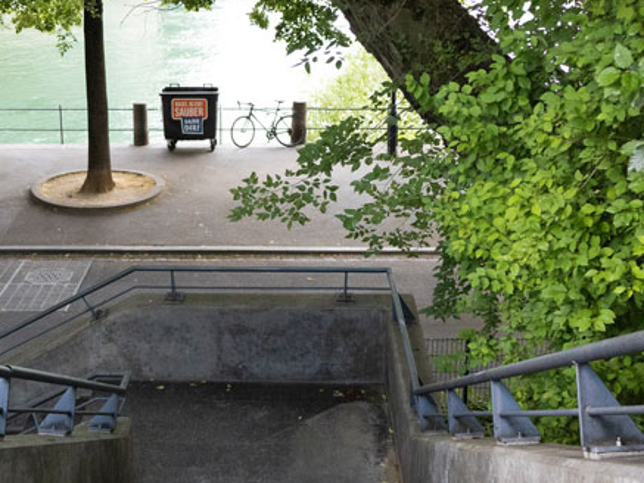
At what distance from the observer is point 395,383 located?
368 inches

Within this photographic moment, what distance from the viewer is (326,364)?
1067cm

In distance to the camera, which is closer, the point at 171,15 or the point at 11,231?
the point at 11,231

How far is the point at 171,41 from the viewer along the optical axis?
38.2 metres

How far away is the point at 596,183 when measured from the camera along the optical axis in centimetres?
465

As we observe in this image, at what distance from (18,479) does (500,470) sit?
2521mm

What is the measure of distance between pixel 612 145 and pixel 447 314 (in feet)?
7.56

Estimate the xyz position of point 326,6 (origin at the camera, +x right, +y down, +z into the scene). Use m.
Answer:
(0.04, -2.34, 9.94)

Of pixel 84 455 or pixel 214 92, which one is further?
pixel 214 92

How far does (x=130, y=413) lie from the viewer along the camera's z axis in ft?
32.9

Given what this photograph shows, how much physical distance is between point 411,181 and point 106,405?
3315 mm

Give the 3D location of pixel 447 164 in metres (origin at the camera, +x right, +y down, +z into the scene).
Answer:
(0.73, -0.46, 5.92)

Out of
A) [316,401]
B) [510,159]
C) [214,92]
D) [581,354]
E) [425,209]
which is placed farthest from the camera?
[214,92]

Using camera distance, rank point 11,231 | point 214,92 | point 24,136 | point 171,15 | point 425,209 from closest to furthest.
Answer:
1. point 425,209
2. point 11,231
3. point 214,92
4. point 24,136
5. point 171,15

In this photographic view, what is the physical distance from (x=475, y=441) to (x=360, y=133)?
2.51 metres

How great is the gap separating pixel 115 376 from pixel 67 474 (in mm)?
2465

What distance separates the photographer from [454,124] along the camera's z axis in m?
5.36

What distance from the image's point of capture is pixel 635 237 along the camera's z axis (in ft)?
13.8

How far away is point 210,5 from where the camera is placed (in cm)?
1225

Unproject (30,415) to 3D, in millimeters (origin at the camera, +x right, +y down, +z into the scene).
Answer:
(-2844, 1696, 9845)

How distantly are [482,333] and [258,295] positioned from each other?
17.1ft

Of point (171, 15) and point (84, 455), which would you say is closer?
point (84, 455)

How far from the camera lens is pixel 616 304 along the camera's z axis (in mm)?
4628
